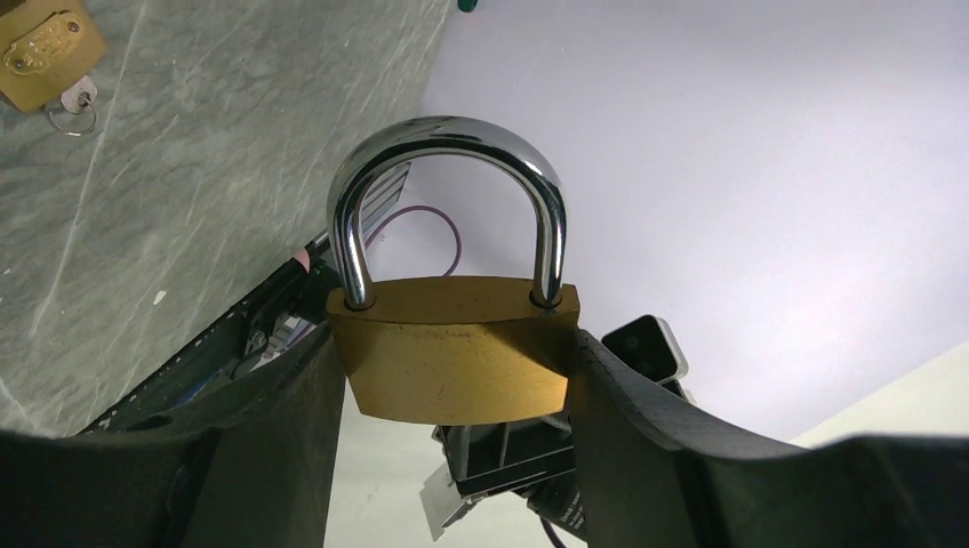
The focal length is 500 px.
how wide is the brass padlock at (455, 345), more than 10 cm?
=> No
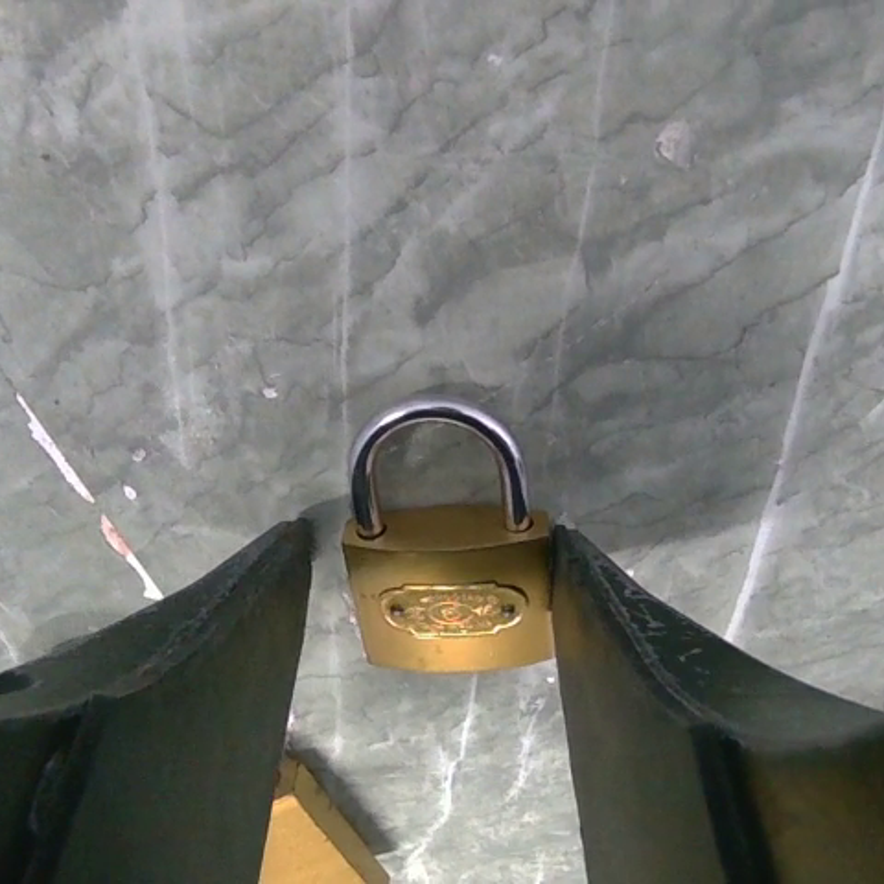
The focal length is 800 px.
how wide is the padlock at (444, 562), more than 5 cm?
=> No
